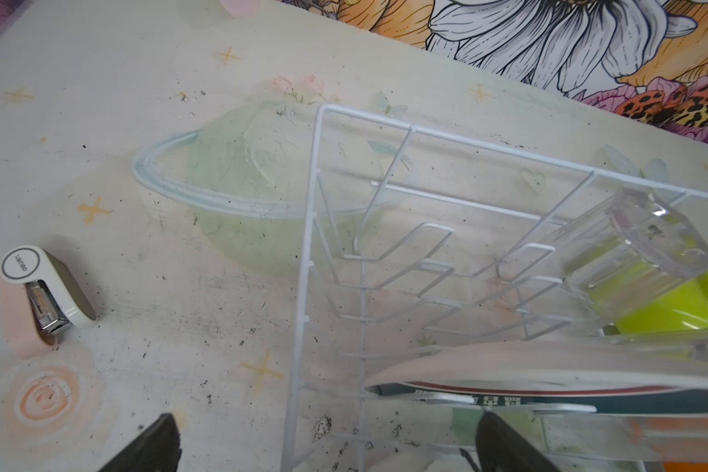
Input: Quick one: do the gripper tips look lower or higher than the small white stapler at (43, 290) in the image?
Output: In the image, the gripper tips appear lower than the small white stapler at (43, 290).
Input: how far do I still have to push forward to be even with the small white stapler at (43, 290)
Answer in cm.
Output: The approach depth from the fingertips to the small white stapler at (43, 290) is about 11.3 centimetres.
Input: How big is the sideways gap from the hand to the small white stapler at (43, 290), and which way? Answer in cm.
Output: The horizontal offset in the image from the tool tip to the small white stapler at (43, 290) is 18.7 centimetres to the left.
